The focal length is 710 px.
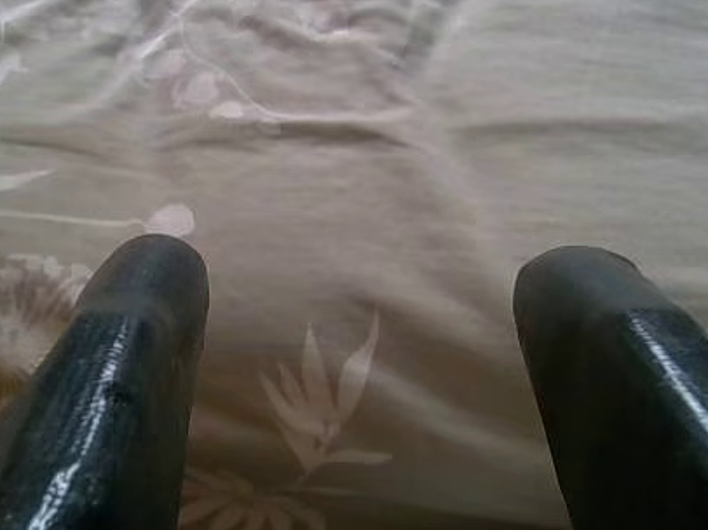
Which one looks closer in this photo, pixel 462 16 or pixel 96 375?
pixel 96 375

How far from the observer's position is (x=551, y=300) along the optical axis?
0.307 feet

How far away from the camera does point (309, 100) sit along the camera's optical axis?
339 mm

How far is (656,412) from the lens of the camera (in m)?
0.07

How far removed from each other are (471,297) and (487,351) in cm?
2.3

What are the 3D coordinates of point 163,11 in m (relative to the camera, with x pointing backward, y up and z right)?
(-0.373, 0.138, -0.105)

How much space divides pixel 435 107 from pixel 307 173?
7.2 centimetres

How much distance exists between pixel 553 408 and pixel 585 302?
1.8 centimetres

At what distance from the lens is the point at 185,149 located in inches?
12.80

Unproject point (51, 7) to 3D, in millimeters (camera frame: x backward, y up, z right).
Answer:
(-372, 142, -167)

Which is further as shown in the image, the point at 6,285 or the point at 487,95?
the point at 487,95

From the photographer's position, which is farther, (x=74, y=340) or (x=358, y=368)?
(x=358, y=368)

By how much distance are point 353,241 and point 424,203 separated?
37 millimetres

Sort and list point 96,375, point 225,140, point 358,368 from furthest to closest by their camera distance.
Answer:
1. point 225,140
2. point 358,368
3. point 96,375

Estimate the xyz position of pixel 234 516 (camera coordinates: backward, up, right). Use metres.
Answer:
(-0.351, -0.125, -0.060)

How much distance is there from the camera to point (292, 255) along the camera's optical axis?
298mm

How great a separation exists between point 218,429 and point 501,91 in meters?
0.20

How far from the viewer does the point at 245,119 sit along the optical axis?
1.095 feet

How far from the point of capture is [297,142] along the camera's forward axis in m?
0.33

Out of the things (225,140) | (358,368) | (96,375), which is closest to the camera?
(96,375)

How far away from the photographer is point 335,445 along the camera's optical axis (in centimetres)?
28.9

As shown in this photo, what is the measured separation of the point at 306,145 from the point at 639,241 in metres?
0.15

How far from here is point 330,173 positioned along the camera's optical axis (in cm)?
31.8
